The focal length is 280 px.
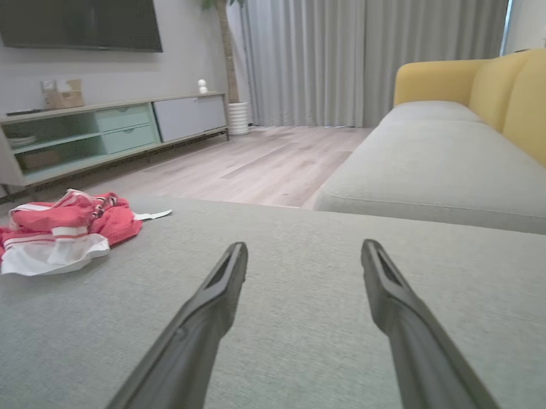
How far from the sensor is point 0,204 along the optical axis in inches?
73.31

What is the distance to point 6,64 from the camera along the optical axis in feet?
6.01

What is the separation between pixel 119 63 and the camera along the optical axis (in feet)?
8.07

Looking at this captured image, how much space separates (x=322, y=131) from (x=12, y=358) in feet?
11.08

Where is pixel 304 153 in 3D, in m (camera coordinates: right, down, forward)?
(0.269, -0.425, 2.415)

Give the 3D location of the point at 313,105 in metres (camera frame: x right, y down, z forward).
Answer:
(0.519, -1.267, 3.694)

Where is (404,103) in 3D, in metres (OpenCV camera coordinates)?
(1.077, -0.828, 2.281)

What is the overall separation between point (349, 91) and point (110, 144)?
261.2cm

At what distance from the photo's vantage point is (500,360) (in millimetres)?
178

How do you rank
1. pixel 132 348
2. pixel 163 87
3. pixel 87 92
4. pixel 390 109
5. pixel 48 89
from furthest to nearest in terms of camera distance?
pixel 390 109 > pixel 163 87 > pixel 87 92 > pixel 48 89 > pixel 132 348

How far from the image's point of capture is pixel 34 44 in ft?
6.12

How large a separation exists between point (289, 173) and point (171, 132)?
118.9cm

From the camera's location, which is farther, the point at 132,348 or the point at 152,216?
the point at 152,216

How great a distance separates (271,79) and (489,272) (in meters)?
3.95

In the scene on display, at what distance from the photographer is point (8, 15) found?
173.7 centimetres

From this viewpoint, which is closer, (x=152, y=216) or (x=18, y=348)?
(x=18, y=348)

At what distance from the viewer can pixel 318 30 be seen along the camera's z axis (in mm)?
3364

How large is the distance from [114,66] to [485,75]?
8.928ft

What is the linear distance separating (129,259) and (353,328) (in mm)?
286

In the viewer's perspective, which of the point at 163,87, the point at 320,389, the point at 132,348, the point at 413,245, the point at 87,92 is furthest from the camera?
the point at 163,87

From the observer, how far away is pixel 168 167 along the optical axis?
7.743ft

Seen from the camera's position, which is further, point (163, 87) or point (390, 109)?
point (390, 109)

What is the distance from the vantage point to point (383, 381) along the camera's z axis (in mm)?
178
